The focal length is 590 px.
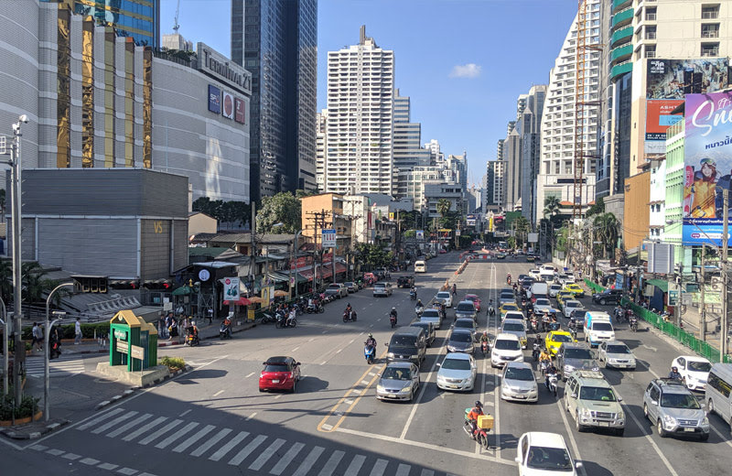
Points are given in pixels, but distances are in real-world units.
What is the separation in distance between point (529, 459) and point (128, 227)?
39214 mm

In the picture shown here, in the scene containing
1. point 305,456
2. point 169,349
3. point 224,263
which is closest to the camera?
point 305,456

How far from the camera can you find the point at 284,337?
37.8 metres

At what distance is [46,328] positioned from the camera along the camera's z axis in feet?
65.8

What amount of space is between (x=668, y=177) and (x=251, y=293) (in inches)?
1754

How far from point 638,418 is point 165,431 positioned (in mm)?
16254

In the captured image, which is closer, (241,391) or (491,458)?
(491,458)

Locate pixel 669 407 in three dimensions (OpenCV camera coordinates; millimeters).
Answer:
(9786, 5476, 19000)

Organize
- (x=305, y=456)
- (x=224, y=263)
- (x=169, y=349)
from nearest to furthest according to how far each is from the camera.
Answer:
1. (x=305, y=456)
2. (x=169, y=349)
3. (x=224, y=263)

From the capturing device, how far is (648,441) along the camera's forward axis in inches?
728

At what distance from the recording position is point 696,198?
5412 centimetres

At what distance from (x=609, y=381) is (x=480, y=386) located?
6.48 m

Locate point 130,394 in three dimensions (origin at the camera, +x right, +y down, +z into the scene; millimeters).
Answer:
(-9346, 6188, 23359)

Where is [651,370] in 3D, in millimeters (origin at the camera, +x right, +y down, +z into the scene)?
(14459, 6708, 29875)

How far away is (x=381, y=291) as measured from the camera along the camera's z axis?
63.2m

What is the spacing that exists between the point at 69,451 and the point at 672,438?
727 inches

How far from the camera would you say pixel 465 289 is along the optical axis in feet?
227

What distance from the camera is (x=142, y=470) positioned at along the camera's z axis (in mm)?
15617

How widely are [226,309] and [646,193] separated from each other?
5542cm

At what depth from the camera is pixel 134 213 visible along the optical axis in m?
45.9

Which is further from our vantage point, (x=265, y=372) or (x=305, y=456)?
(x=265, y=372)

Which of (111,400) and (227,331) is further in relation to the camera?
(227,331)

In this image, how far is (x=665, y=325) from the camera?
41.1 m
